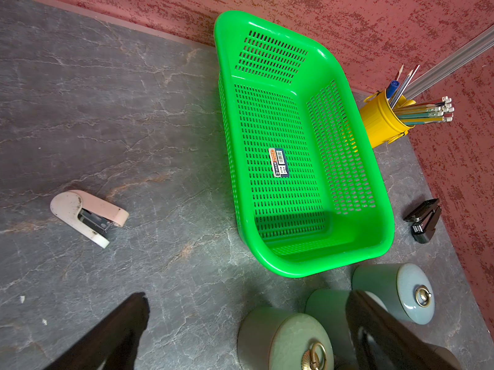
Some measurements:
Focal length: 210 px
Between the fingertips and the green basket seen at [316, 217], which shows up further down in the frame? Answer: The fingertips.
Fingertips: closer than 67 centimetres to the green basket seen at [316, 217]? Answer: Yep.
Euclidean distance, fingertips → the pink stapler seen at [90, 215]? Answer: Roughly 21.6 centimetres.
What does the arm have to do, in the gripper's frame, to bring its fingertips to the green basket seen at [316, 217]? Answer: 12.9 centimetres to the right, 14.0 centimetres down, 25.6 centimetres forward.
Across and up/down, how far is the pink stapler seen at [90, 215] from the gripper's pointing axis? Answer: 17.1 centimetres to the left, 4.3 centimetres down.
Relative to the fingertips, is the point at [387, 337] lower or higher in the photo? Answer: Lower.
